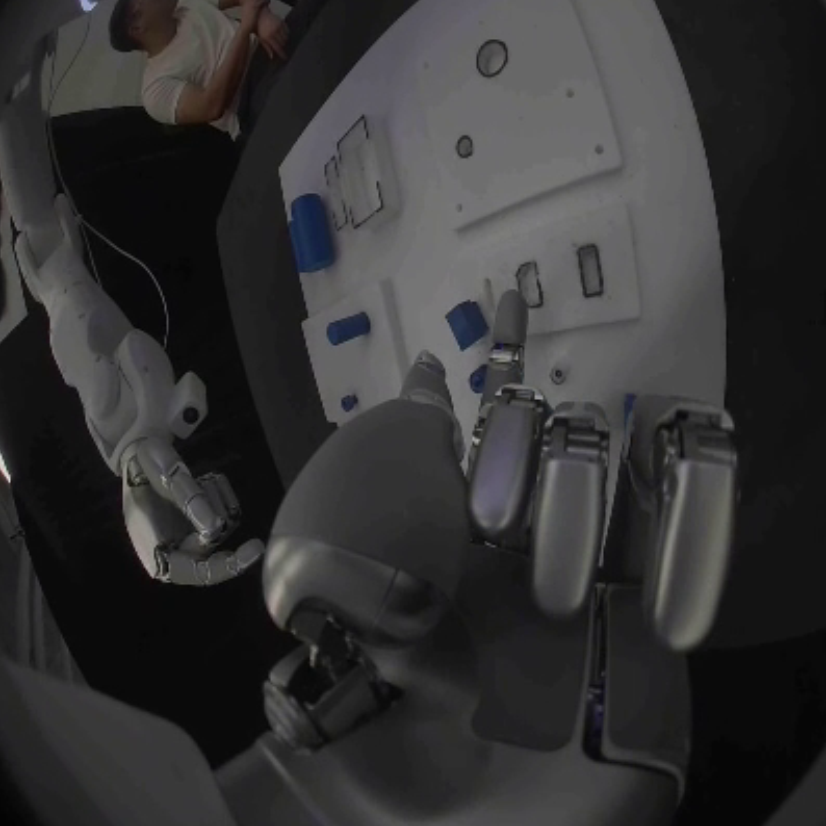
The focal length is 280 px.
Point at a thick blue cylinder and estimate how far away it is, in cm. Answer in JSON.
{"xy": [311, 236], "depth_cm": 23.6}
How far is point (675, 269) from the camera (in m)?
0.120
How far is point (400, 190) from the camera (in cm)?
19.7
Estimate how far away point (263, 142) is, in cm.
29.2
